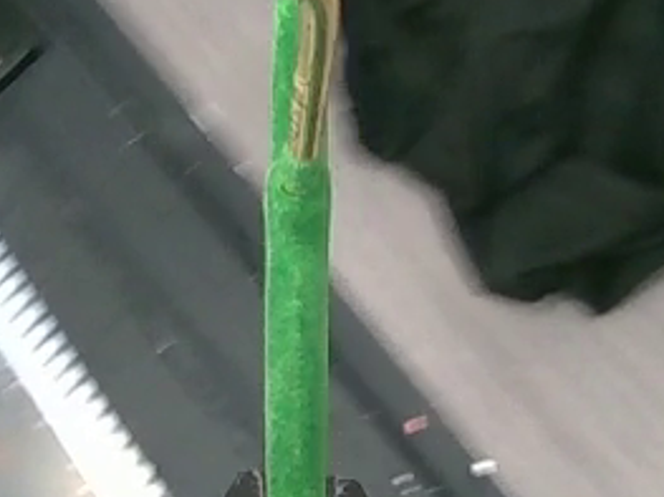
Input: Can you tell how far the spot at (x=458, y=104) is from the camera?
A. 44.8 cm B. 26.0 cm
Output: A. 44.8 cm
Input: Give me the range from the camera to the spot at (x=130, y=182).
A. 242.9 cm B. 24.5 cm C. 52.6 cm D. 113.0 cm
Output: C. 52.6 cm
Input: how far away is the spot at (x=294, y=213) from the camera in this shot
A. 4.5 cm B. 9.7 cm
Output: B. 9.7 cm
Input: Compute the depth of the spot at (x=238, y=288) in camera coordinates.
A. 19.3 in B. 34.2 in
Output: A. 19.3 in
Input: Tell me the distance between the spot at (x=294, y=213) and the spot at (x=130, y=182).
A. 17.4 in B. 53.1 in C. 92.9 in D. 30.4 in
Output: A. 17.4 in
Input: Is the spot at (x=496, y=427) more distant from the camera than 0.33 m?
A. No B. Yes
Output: B. Yes
